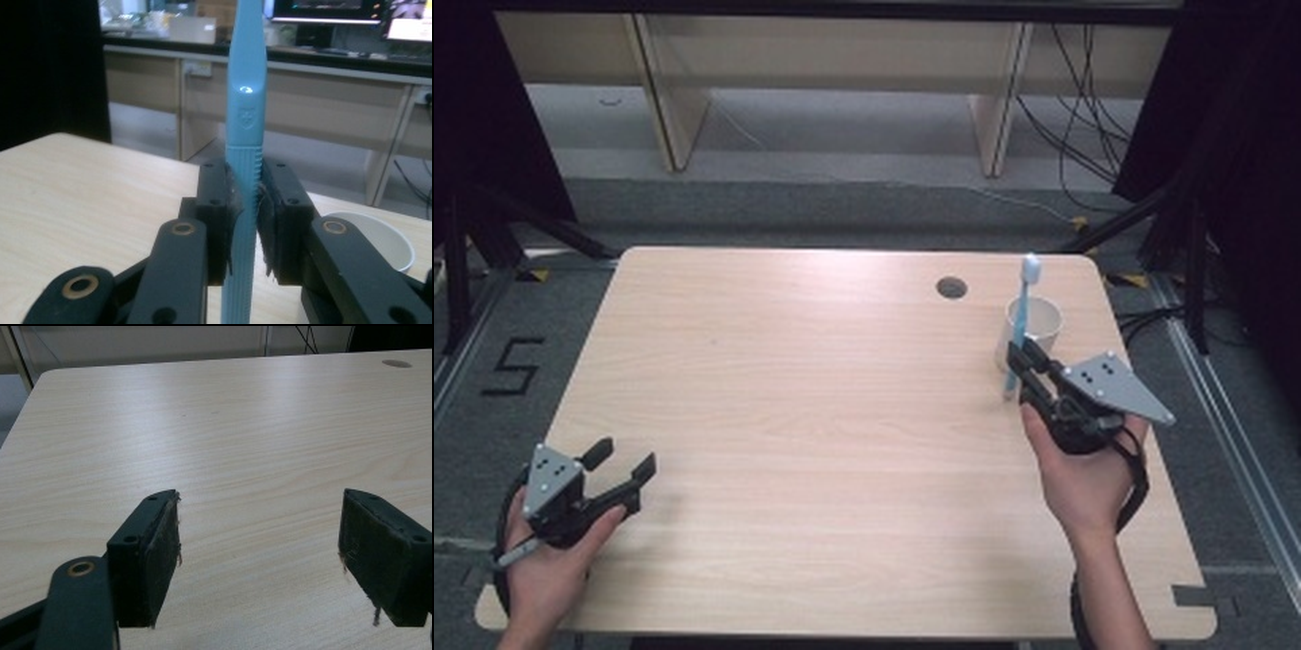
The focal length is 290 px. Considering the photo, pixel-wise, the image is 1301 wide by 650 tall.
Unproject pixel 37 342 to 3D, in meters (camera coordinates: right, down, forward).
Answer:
(-0.715, -0.583, 1.211)

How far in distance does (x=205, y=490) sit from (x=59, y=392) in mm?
248

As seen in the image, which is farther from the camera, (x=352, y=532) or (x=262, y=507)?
(x=262, y=507)

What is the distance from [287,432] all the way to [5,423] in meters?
1.644

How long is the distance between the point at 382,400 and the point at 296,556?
0.312m

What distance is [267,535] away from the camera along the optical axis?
0.175m

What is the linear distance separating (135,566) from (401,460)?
26.0 centimetres

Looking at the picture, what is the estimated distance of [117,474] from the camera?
220mm

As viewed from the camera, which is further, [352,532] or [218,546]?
[218,546]

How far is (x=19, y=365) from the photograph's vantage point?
4.061ft

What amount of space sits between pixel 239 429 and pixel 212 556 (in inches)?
6.23

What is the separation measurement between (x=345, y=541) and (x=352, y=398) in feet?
1.097

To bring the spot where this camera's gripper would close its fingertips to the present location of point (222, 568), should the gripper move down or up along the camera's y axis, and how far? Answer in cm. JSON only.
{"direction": "down", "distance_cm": 3.6}

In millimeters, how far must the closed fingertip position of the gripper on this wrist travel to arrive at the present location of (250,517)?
77

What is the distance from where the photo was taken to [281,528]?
179mm

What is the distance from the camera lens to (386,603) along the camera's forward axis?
0.072 m

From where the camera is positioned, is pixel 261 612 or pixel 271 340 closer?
pixel 261 612

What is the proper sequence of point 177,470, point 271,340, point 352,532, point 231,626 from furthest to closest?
point 271,340 → point 177,470 → point 231,626 → point 352,532

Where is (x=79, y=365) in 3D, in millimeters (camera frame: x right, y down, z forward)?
(-582, -527, 1292)

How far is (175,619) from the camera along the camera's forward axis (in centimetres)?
13.3

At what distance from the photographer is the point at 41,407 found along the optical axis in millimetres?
314

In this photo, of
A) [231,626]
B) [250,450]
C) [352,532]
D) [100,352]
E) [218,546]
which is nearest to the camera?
[352,532]

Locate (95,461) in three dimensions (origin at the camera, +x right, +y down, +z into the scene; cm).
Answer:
(-9.4, -2.1, 23.5)

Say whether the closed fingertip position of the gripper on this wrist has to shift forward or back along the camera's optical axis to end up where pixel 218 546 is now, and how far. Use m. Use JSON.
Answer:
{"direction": "forward", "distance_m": 0.056}

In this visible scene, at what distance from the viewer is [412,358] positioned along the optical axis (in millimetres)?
562

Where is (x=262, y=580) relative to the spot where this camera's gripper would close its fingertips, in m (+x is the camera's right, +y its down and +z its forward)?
(0.006, 0.041, 0.038)

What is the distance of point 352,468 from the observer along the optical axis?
23.5 cm
